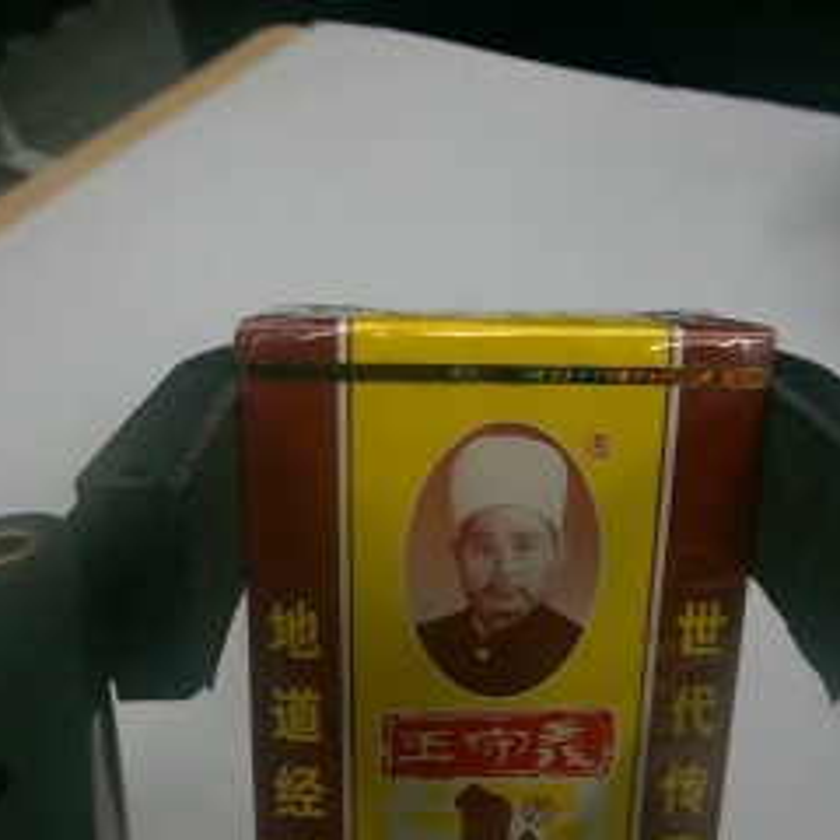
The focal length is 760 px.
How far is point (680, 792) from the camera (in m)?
0.098
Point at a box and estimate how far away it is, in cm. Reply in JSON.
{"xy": [505, 460], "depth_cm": 8.9}
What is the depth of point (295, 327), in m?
0.086
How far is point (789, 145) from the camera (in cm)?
44.0
